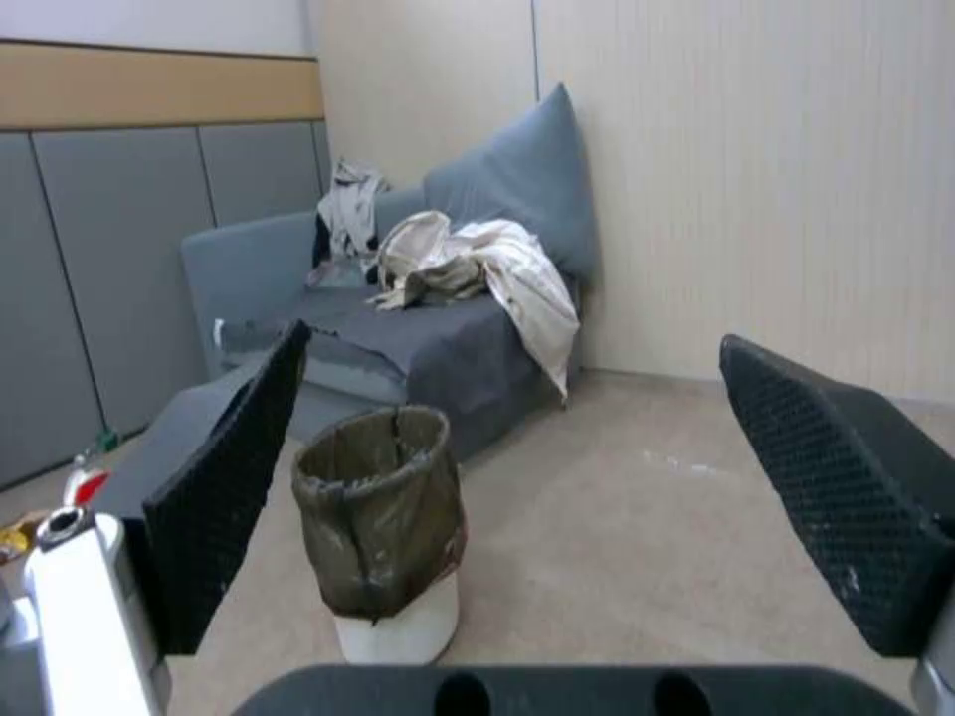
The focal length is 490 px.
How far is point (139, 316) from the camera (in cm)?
189.1
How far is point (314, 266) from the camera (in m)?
2.18
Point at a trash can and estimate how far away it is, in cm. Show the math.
Location: (384, 533)
Opposite edges: (306, 554), (465, 524)
Size in the image = sqrt((465 - 306)^2 + (554 - 524)^2) = 162 px
True size ≈ 22.4 cm
Depth = focal length * true size / size in the image = 490 * 22.4 / 162 = 67.8 cm
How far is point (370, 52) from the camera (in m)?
2.05
